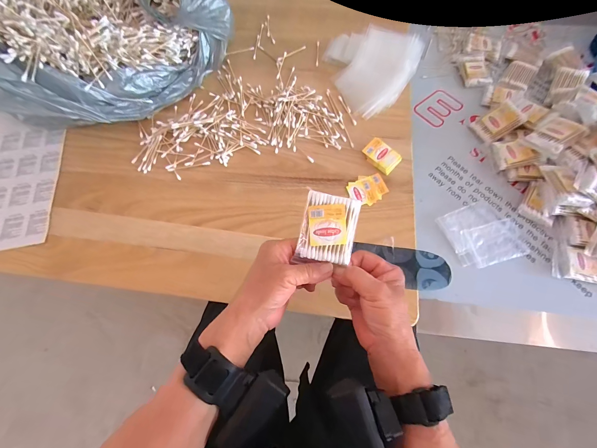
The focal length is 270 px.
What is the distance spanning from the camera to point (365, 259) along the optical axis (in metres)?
0.30

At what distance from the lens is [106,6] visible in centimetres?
44.3

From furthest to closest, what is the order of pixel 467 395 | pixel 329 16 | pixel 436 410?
pixel 467 395, pixel 329 16, pixel 436 410

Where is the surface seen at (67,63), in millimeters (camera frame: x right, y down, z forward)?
(-335, -234, 388)

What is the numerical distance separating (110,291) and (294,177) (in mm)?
844

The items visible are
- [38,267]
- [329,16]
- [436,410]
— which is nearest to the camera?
[436,410]

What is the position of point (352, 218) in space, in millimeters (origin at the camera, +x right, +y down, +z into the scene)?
(58, -6, 287)

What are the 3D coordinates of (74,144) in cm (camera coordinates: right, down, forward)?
(-40.9, -14.6, 48.8)

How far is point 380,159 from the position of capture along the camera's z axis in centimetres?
45.2

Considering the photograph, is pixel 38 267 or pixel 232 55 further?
pixel 232 55

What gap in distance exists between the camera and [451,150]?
1.749 feet

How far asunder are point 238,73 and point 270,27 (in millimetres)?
147

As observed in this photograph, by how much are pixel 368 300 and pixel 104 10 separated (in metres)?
0.60

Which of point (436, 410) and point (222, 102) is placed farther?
point (222, 102)

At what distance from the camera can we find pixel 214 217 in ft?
1.42

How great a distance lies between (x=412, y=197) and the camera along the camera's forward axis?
44.0 cm

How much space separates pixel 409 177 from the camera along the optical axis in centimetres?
45.2

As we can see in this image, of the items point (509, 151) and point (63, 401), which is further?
point (63, 401)

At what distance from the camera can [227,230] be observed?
423 mm

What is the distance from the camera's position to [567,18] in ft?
2.01

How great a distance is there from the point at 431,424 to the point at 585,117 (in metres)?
0.57

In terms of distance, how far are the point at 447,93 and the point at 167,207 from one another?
0.61 meters

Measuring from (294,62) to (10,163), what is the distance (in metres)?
0.55
